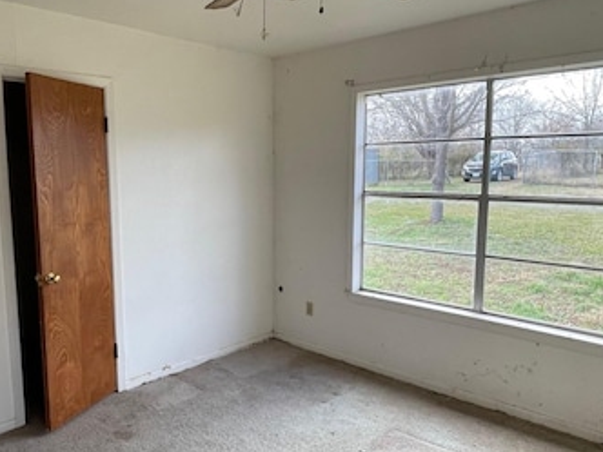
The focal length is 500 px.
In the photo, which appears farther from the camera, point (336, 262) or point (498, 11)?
point (336, 262)

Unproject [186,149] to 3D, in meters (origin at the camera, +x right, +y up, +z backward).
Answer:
(-0.87, 0.55, -3.64)

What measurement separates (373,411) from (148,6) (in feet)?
9.03

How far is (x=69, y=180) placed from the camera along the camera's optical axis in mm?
2842

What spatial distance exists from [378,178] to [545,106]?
117 cm

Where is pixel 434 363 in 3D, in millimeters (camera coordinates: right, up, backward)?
(885, -946, -3486)

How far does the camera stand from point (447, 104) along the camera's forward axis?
343cm

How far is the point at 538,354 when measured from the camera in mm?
3070

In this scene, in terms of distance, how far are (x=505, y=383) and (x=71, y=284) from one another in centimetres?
272

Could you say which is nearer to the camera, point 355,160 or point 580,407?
point 580,407

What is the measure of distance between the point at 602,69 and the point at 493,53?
57 cm

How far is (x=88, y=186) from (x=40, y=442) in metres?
1.50

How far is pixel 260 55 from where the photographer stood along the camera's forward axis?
4.11m

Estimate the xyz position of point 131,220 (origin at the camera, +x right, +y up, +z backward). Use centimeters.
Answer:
(-117, 3, -333)

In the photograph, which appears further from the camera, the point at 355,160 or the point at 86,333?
the point at 355,160

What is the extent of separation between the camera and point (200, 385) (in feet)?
11.3

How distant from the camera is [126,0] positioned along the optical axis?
8.80 feet

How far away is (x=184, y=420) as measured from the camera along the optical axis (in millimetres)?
2947

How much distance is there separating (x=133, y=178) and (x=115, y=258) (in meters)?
0.55

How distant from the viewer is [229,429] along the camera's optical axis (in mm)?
2864

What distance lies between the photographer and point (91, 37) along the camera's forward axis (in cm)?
301
